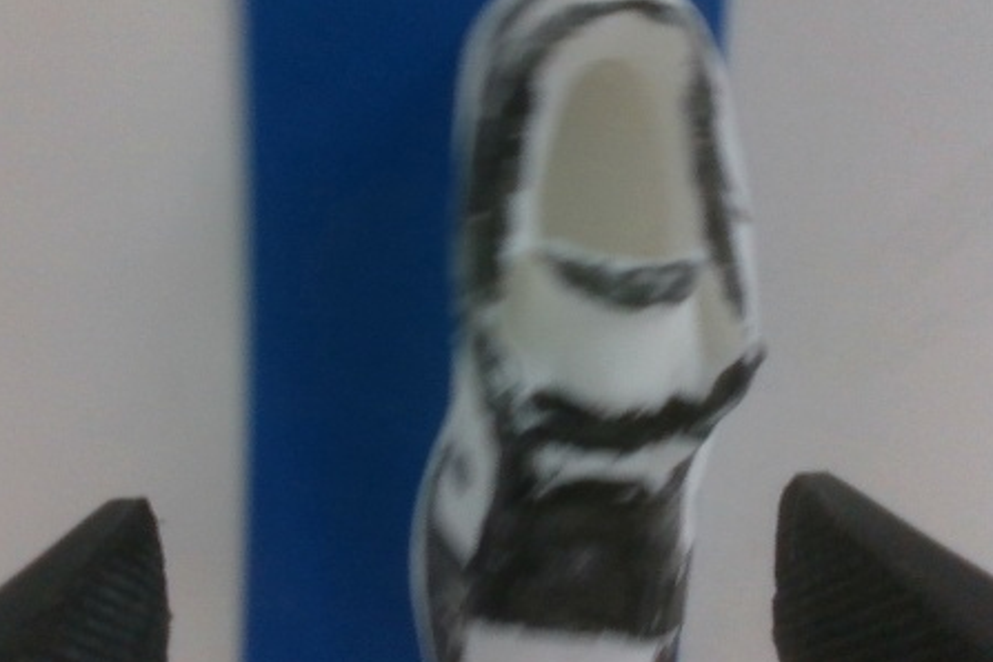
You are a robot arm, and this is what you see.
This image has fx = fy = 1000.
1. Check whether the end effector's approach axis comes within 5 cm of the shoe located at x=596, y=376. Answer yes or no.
yes
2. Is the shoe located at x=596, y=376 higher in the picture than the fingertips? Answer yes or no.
yes
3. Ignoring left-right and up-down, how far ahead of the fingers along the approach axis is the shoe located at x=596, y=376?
3.6 cm
